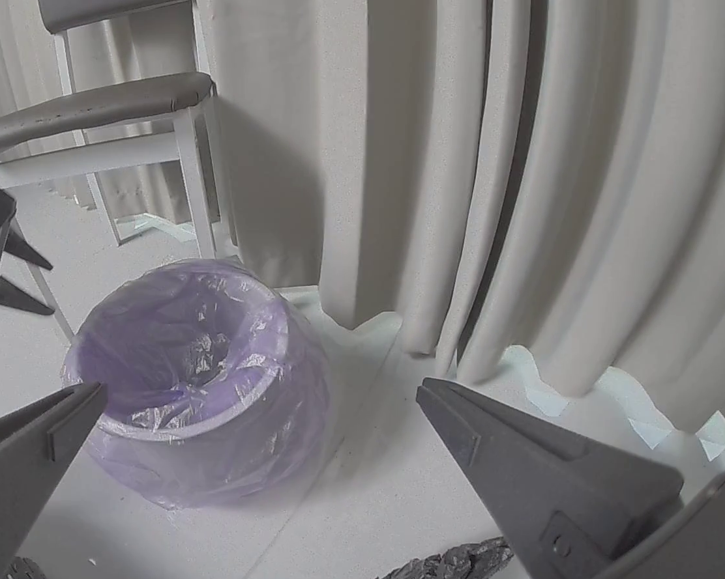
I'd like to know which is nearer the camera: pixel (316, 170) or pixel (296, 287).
pixel (316, 170)
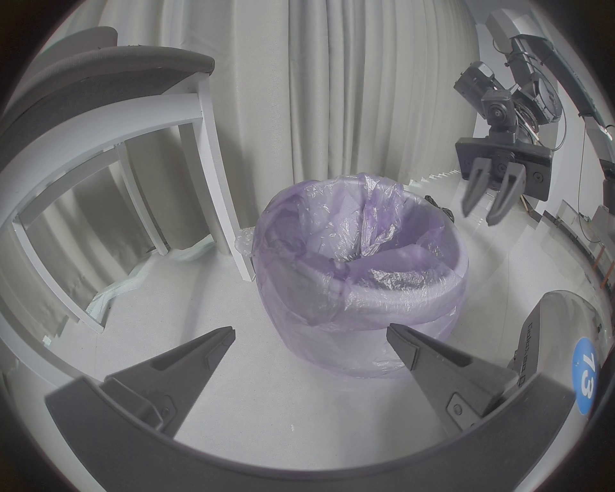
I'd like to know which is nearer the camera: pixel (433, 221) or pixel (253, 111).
pixel (433, 221)
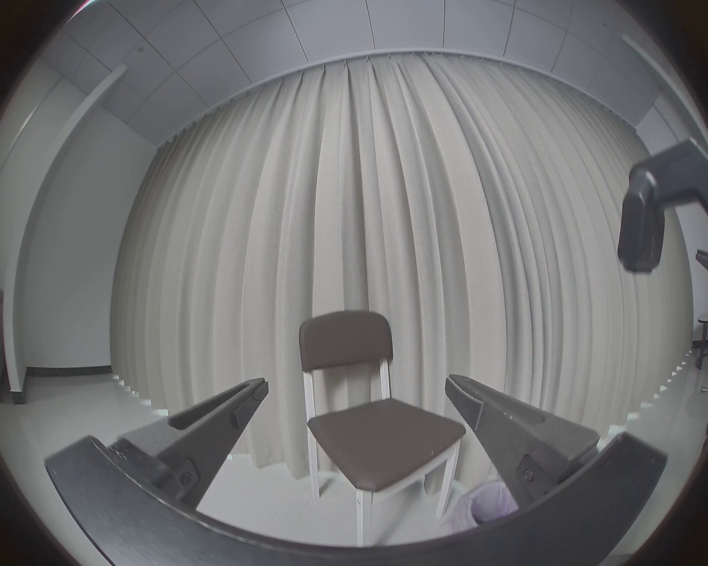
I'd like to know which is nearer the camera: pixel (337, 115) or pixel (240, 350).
pixel (240, 350)
